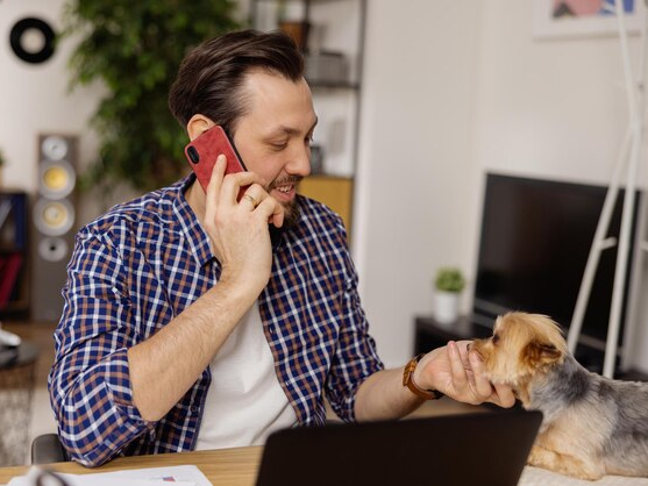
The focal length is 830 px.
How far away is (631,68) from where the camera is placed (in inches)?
121

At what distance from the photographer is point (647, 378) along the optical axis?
3.02 m

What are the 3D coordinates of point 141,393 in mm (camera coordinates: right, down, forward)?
(-254, 209, 1155)

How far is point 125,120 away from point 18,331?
4.68ft

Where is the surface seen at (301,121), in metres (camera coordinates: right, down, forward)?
(-0.04, -0.21, 1.44)

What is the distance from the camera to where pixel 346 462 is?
0.78m

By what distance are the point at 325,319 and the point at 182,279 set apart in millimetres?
296

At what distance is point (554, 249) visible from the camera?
353 cm

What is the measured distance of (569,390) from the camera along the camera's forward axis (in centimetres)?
115

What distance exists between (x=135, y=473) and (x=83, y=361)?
200mm

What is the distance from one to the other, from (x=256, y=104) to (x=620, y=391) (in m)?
0.74

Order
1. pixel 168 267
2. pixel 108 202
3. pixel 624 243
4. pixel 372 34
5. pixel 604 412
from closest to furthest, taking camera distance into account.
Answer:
pixel 604 412 → pixel 168 267 → pixel 624 243 → pixel 372 34 → pixel 108 202

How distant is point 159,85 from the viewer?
487 centimetres

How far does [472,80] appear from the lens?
4271 millimetres

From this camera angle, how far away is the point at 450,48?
421 centimetres

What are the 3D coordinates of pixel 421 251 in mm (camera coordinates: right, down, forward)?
(506, 45, 4316)

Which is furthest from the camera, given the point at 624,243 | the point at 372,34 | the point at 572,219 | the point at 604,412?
the point at 372,34

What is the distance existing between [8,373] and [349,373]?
9.75ft

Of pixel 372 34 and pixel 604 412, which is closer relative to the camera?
pixel 604 412

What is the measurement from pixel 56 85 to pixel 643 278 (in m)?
3.90

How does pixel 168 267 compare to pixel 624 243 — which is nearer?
pixel 168 267

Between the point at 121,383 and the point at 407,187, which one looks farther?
the point at 407,187

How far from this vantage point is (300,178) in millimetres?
1496
